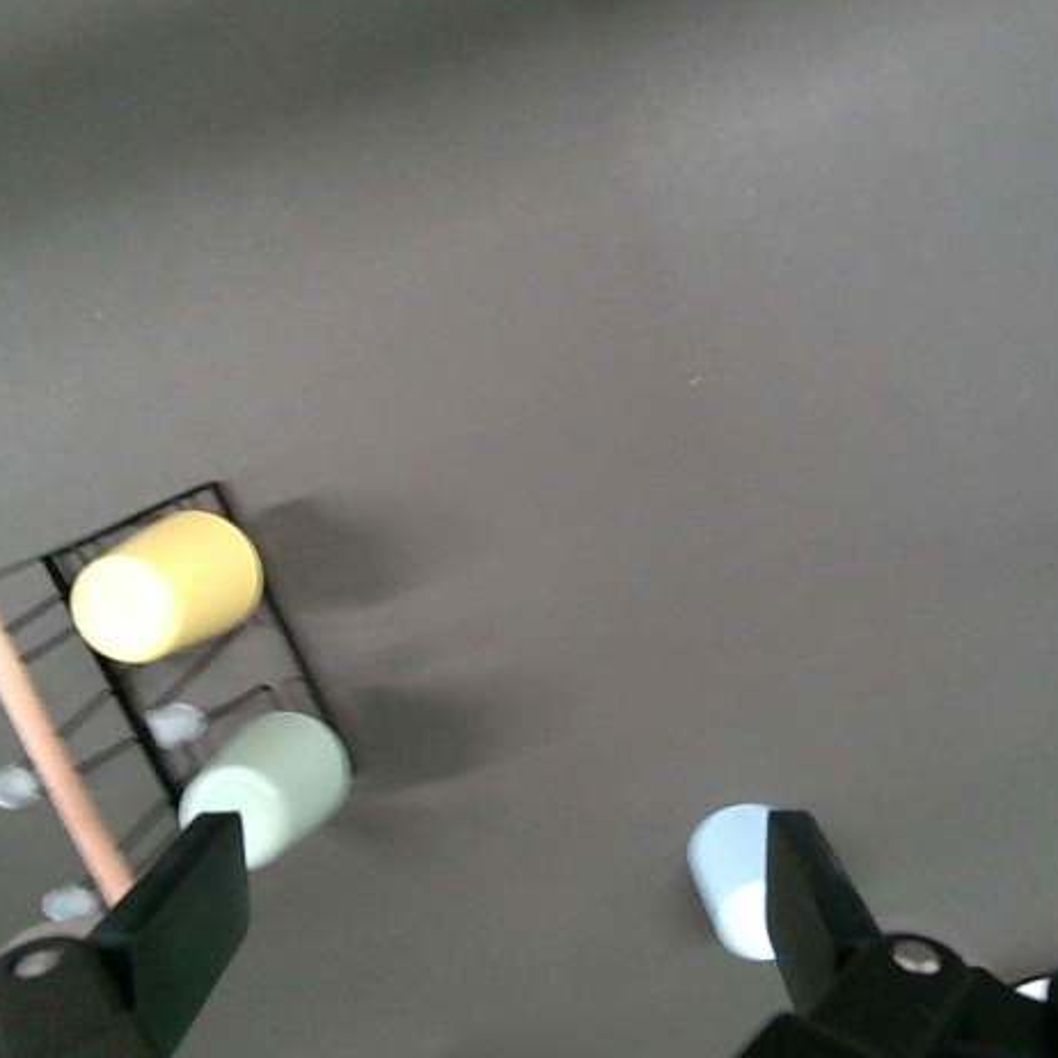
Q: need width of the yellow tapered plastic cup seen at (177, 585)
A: around 2.7 inches
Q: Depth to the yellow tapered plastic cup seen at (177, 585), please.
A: around 18.4 inches
